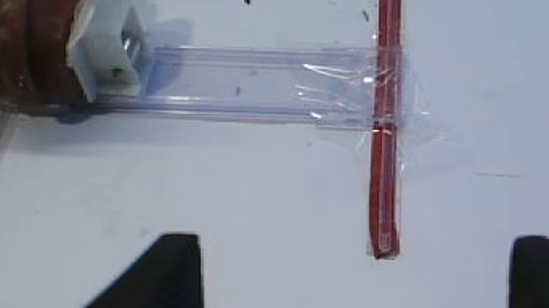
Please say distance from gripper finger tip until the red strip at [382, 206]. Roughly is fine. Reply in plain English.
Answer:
The gap from the gripper tips to the red strip at [382, 206] is around 19 cm.
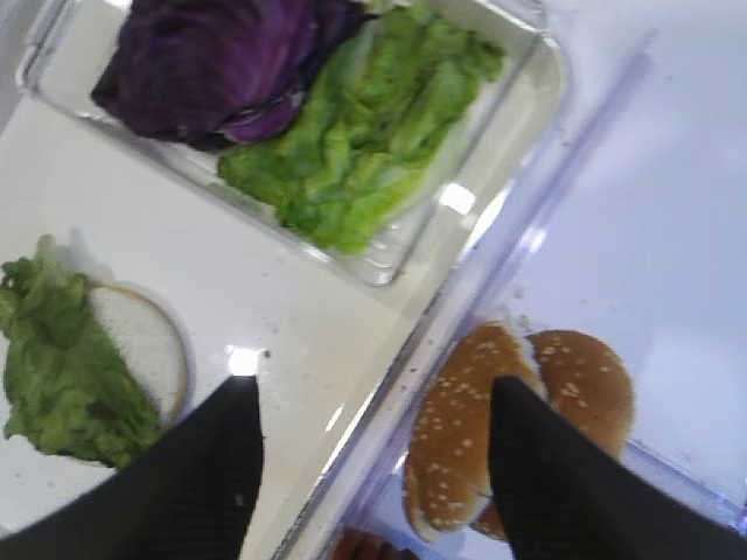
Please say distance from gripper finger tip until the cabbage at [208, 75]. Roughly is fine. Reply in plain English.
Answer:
The gap from the gripper tips to the cabbage at [208, 75] is around 19 cm.
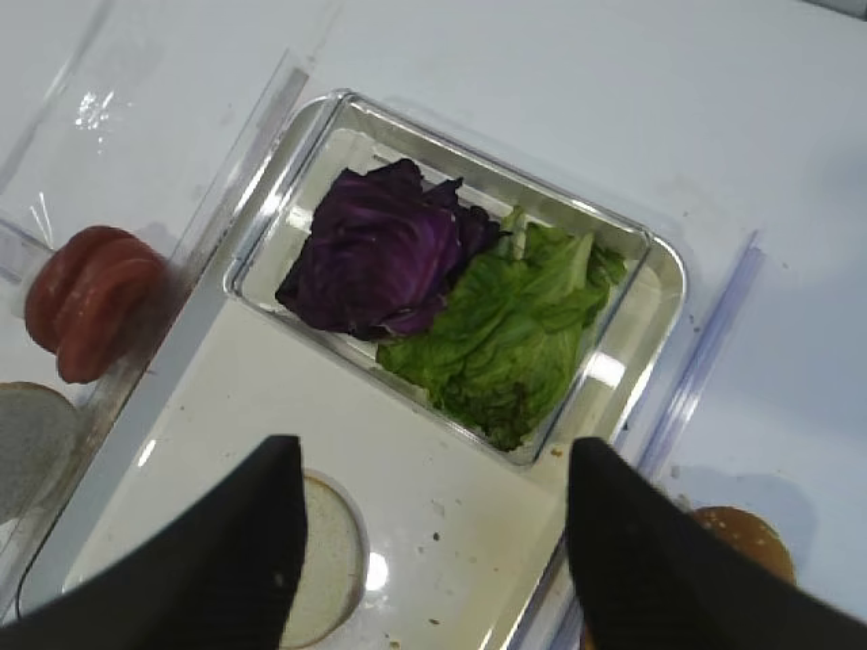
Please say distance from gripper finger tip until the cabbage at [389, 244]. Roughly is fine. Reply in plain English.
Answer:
The gap from the gripper tips to the cabbage at [389, 244] is around 25 cm.
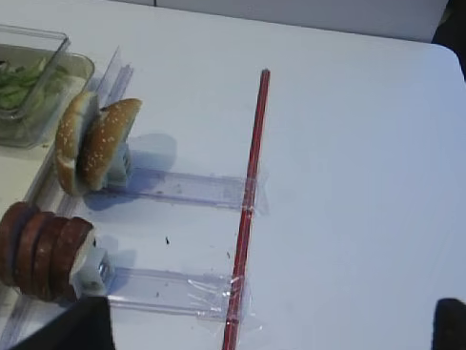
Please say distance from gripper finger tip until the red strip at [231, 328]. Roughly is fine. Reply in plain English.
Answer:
The gap from the gripper tips to the red strip at [231, 328] is around 27 cm.
